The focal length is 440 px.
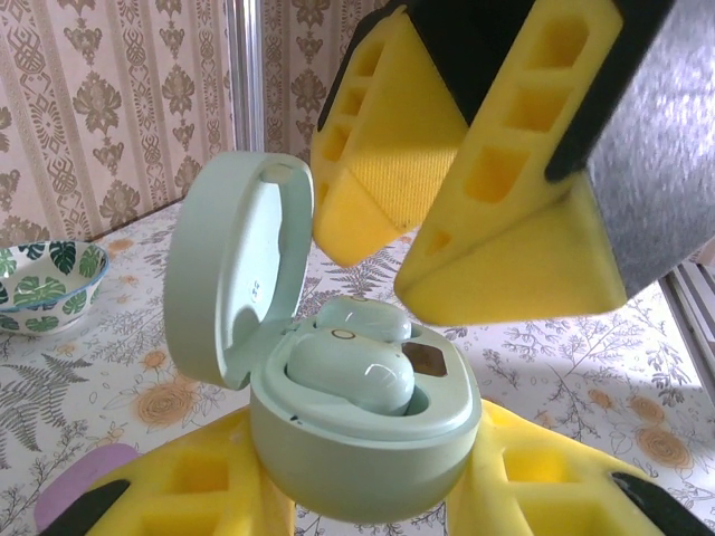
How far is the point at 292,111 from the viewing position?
2.554ft

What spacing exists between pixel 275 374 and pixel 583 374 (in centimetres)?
42.3

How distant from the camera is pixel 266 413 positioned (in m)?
0.06

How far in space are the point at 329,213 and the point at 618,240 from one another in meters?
0.07

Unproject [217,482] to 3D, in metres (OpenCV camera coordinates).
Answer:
(-0.023, 0.034, 0.068)

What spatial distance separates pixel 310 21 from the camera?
0.70m

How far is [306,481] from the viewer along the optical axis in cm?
6.2

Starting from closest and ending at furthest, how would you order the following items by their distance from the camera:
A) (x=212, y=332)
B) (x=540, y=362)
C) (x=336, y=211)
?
1. (x=212, y=332)
2. (x=336, y=211)
3. (x=540, y=362)

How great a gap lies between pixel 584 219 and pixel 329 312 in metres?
0.05

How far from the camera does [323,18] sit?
0.69 meters

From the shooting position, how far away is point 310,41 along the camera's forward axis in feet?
2.33

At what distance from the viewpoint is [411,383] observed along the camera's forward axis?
68mm

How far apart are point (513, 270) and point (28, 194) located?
0.58 metres

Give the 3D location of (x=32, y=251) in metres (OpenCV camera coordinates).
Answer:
(-0.332, -0.017, 0.435)

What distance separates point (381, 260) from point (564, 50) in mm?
504

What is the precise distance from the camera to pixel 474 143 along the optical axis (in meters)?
0.08

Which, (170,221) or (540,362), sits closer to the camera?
(540,362)

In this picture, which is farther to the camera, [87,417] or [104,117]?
[104,117]

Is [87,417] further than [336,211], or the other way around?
[87,417]

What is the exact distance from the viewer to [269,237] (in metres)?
0.09

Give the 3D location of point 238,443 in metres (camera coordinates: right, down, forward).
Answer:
(-0.020, 0.028, 0.070)

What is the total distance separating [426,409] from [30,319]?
16.24 inches

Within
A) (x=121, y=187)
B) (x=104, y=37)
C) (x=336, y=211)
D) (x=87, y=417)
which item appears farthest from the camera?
(x=121, y=187)
